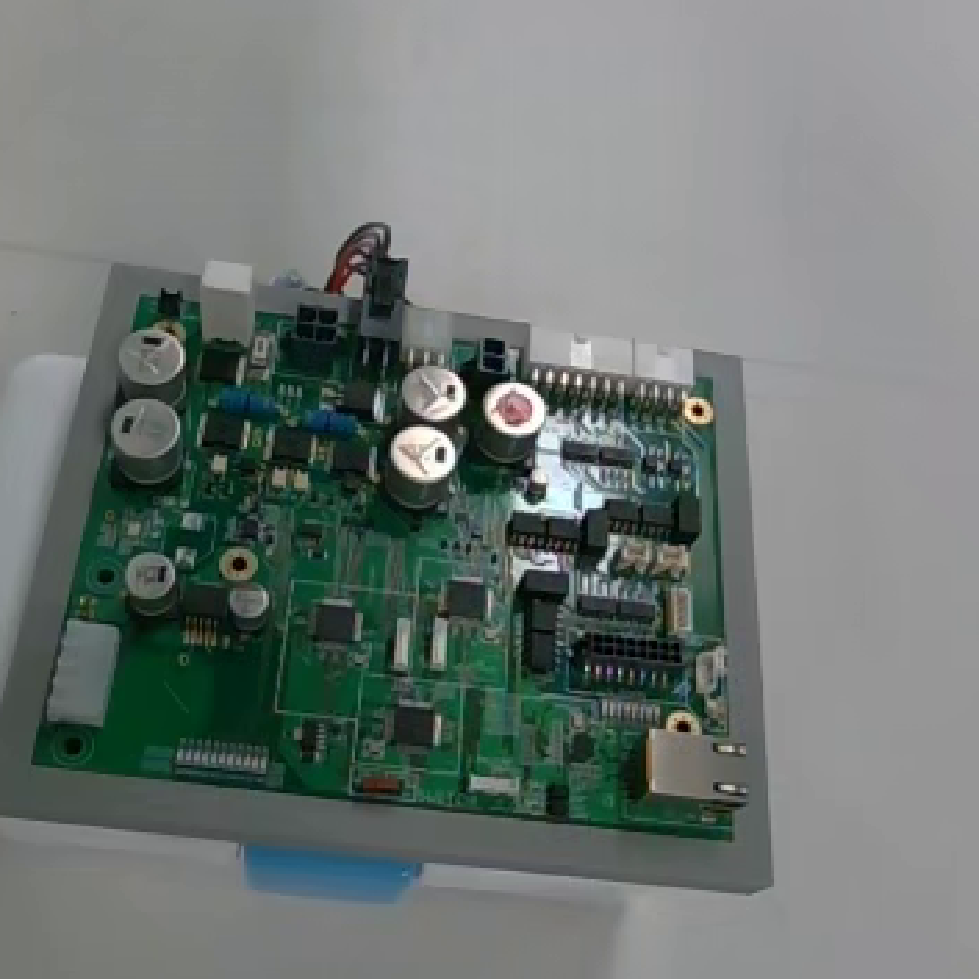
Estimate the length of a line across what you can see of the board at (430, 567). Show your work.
True size ≈ 17.0 cm
Endpoints: (84, 532), (721, 597)
Size in pixels = √((721 − 84)² + (597 − 532)²) = 640 px
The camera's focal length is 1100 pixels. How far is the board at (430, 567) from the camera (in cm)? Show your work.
Depth = focal length × true size ÷ size in pixels = 1100 × 17.0 ÷ 640 = 29.2 cm
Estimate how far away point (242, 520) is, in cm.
28.7
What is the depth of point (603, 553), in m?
0.293
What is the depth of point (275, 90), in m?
0.556
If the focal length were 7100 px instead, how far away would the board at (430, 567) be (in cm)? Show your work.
Depth = focal length × true size ÷ size in pixels = 7100 × 17.0 ÷ 640 = 188.6 cm
